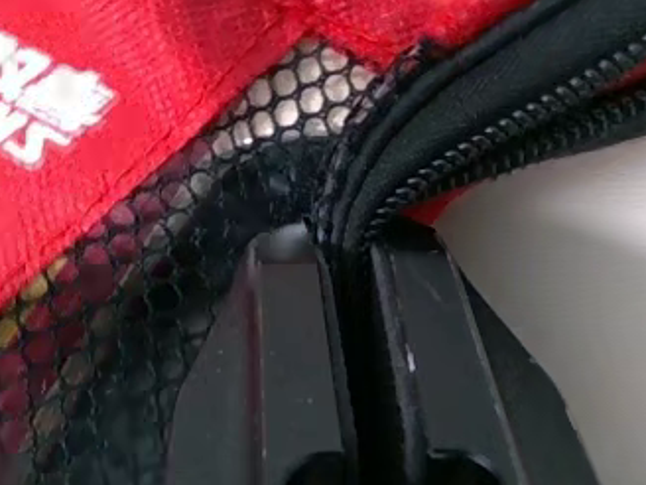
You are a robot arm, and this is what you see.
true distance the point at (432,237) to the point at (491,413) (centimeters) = 2
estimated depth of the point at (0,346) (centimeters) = 10
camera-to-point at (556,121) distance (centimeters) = 8
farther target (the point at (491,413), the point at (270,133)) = point at (270,133)
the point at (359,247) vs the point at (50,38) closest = point at (359,247)
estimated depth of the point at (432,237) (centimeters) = 8
